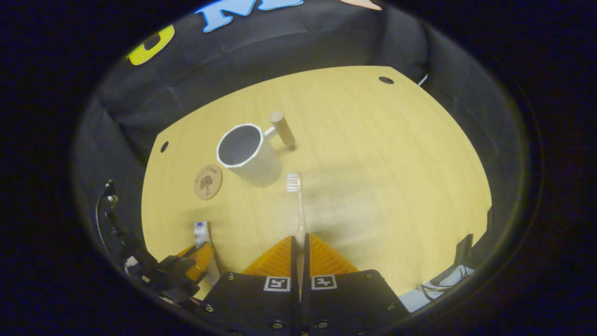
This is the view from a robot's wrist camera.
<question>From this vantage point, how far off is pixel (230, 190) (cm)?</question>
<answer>24.1</answer>
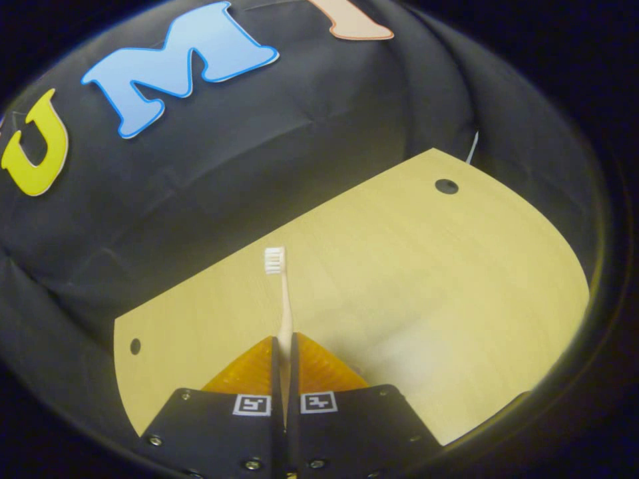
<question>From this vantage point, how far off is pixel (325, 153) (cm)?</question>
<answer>42.2</answer>
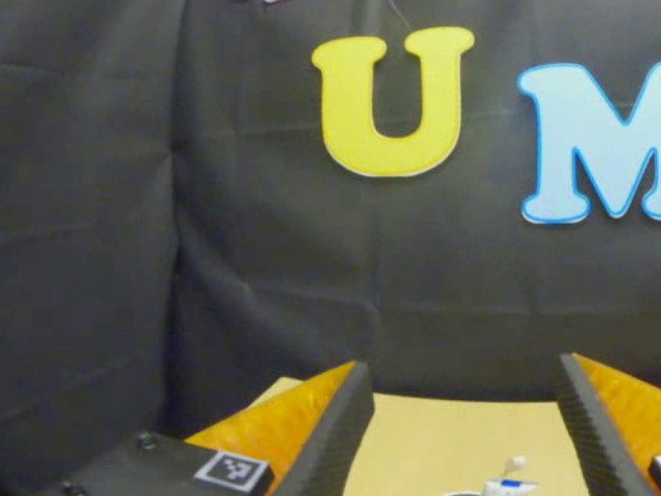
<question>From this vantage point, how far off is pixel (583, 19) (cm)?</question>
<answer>55.7</answer>
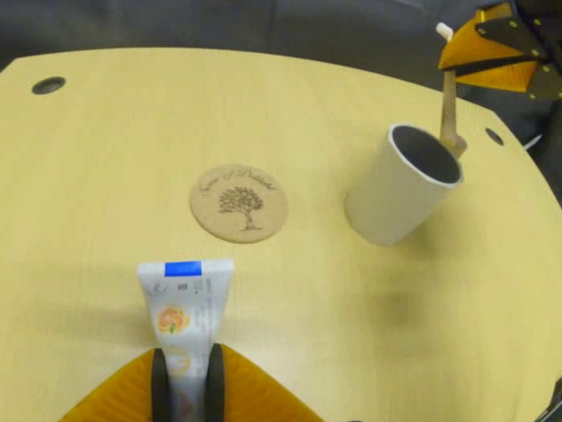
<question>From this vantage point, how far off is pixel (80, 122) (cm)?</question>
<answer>40.1</answer>
